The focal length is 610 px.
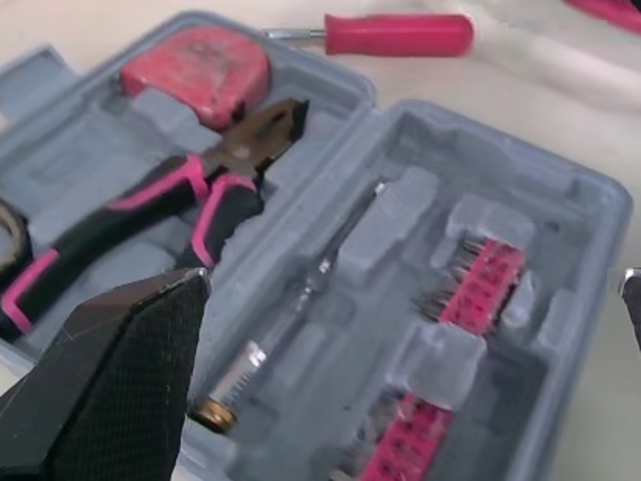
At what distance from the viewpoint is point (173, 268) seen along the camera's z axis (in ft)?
0.747

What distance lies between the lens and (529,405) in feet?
0.680

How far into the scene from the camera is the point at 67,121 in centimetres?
27.4

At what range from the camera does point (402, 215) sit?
249 mm

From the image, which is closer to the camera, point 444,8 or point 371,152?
point 371,152

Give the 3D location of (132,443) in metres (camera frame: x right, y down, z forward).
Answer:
(-0.022, 0.024, 0.072)

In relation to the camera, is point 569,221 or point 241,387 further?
point 569,221

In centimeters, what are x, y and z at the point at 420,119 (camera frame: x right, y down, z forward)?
(4.9, -5.8, 28.6)

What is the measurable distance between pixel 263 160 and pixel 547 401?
5.84 inches

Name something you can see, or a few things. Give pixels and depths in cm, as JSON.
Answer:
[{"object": "tape measure", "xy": [196, 70], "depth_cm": 28.9}, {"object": "metal rod", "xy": [306, 299], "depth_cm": 22.6}, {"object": "tool case", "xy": [593, 204], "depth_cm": 26.6}, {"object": "pliers", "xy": [175, 204], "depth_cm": 24.8}]

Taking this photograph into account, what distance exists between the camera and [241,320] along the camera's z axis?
0.687 ft

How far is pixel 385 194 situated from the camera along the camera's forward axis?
0.255 metres

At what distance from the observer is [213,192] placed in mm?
243

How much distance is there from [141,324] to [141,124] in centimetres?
21.7

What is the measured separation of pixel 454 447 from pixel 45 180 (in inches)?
7.61

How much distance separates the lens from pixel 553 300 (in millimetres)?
229

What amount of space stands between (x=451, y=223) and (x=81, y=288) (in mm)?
146

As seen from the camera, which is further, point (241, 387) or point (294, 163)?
point (294, 163)
